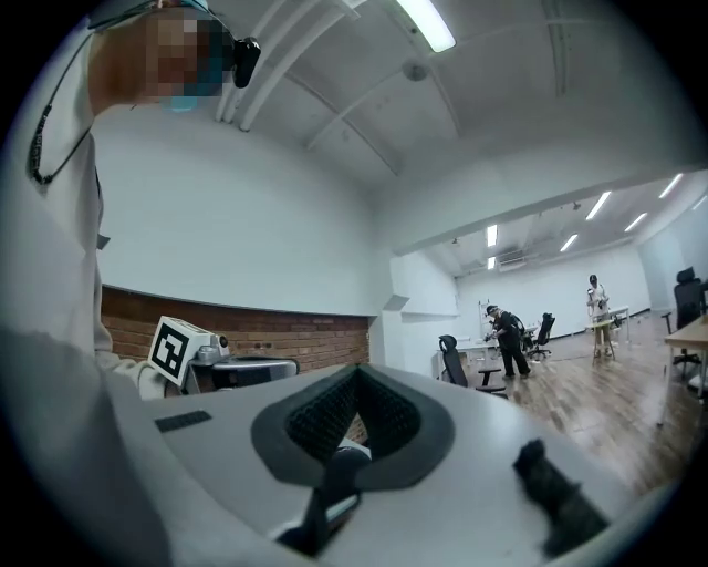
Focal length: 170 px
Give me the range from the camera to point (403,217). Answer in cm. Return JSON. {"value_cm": 194.1}
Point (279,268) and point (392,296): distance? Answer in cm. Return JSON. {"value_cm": 114.3}
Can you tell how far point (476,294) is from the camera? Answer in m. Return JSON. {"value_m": 6.092}
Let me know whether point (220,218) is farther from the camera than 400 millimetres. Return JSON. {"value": true}
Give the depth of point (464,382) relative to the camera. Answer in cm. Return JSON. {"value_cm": 144.5}
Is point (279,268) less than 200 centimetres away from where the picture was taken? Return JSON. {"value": true}
